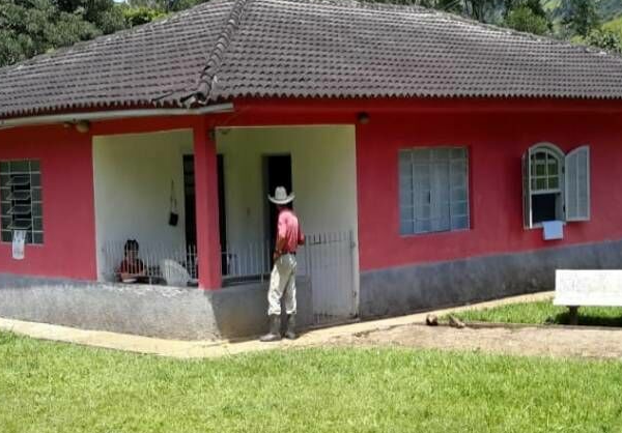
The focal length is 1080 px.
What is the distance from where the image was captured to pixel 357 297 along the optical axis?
1334cm

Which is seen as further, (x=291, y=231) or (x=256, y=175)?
(x=256, y=175)

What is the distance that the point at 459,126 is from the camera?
14497 mm

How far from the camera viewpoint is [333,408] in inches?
329

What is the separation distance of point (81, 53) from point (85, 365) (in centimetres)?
712

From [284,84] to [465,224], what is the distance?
3.95m

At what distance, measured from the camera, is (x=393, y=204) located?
13.7 metres

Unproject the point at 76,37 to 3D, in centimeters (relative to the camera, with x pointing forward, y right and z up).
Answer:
(2925, -623, 475)

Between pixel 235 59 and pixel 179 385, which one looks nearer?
pixel 179 385

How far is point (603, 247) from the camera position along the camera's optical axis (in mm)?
16535

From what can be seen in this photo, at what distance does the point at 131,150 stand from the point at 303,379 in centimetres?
625

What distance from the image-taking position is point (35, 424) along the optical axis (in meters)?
8.42

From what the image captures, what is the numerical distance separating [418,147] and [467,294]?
2147 millimetres

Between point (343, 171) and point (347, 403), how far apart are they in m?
5.39

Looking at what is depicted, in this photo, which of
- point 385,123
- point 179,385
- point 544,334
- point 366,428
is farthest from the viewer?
point 385,123

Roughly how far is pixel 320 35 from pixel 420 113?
2087mm

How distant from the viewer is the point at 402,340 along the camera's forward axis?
1173cm

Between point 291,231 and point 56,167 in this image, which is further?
point 56,167

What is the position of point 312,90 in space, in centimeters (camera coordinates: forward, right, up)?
(1204, 2, 140)

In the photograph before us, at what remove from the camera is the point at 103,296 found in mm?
13494

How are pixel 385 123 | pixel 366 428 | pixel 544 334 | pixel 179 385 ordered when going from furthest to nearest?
pixel 385 123 → pixel 544 334 → pixel 179 385 → pixel 366 428

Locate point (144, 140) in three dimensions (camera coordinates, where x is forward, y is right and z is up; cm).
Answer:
(1527, -232, 106)

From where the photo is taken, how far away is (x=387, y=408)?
8.26 metres
